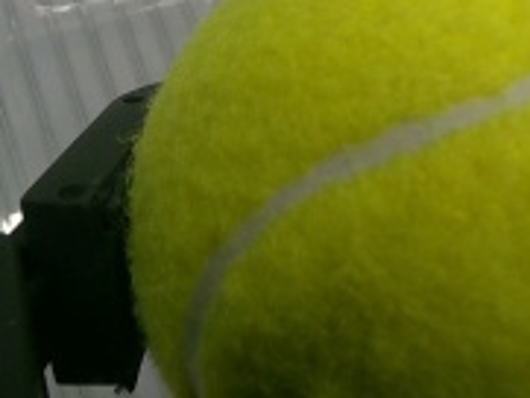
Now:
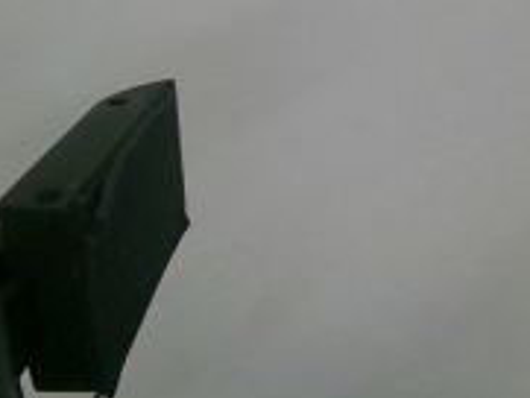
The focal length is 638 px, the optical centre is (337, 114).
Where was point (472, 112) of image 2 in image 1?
out of view
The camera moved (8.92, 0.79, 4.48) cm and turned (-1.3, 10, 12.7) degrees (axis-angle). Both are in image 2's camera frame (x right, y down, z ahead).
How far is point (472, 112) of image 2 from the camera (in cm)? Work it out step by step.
In image 1: out of view, so can't triangulate
Depth ≈ 22.8 cm
